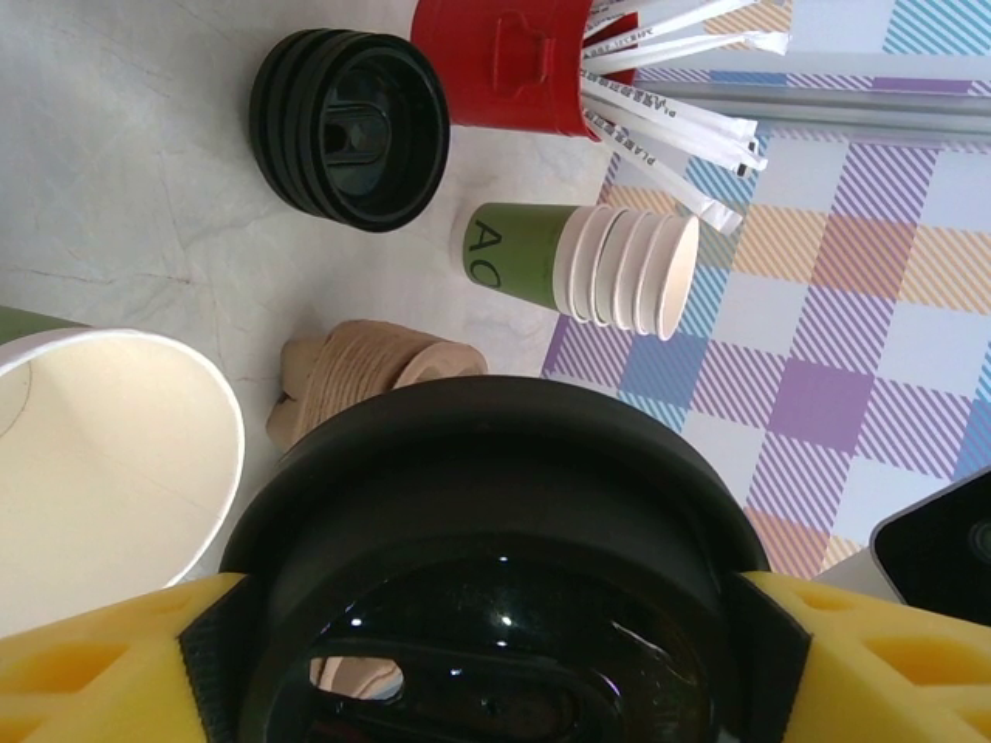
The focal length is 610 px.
Which one is more distant from the lens: the black lid at pixel (349, 107) or the green cup at pixel (511, 243)? Reply in plain English.
=> That would be the green cup.
How wide is the black lid at pixel (349, 107) from the gripper's point of view? Use millimeters. Reply in plain English.
=> 99 mm wide.
